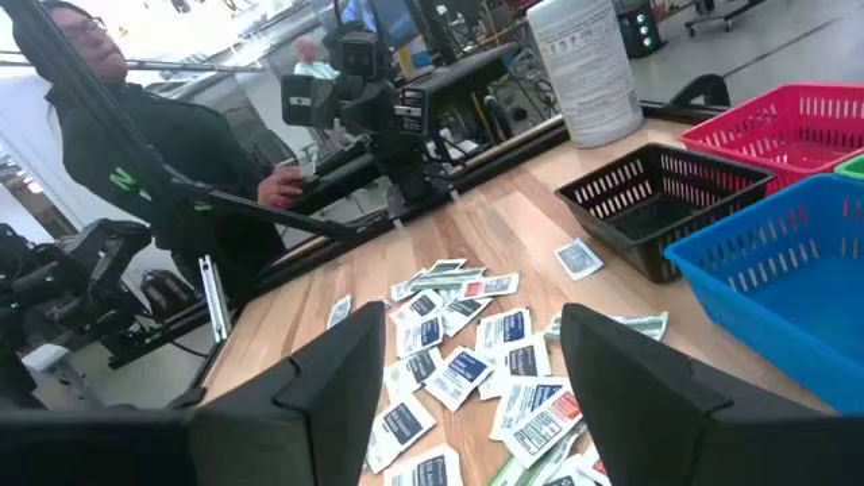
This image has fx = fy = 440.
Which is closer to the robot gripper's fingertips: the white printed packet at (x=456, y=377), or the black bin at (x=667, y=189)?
the white printed packet

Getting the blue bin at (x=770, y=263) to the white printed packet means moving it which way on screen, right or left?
left

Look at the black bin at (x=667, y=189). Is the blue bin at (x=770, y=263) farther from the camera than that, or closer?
closer

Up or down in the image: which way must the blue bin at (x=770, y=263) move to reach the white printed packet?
down

